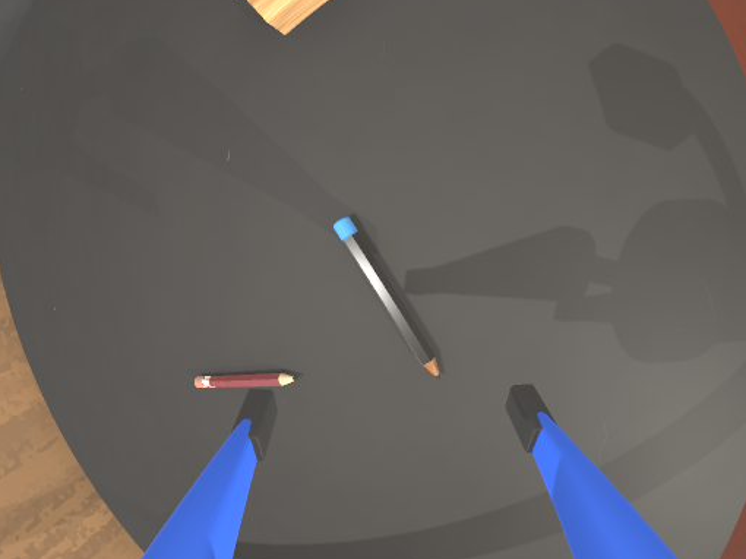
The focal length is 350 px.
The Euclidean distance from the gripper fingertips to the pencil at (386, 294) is 7.6 cm.
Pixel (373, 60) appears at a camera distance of 15.7 cm.
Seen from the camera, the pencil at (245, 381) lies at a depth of 23.4 cm.
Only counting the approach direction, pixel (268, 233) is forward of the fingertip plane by 11.2 cm.
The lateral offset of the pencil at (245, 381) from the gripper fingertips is 9.7 cm left.
